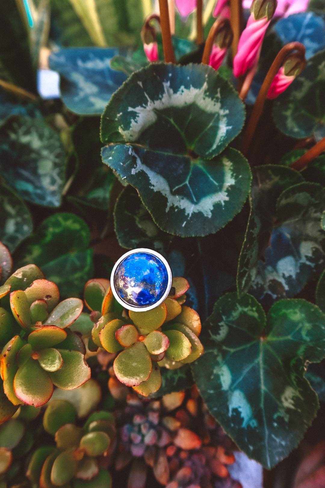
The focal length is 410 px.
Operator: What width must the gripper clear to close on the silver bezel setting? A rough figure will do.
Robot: 0.02 metres
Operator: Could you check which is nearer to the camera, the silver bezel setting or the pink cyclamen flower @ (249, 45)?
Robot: The silver bezel setting
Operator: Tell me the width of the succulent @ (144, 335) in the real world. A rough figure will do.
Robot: 0.04 metres
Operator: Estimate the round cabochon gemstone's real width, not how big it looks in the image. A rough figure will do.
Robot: 0.02 metres
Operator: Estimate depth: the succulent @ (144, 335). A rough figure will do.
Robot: 0.14 metres
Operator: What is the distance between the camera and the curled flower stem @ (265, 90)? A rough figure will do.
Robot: 0.16 metres
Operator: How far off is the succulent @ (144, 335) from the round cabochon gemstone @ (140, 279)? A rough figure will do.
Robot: 0.02 metres
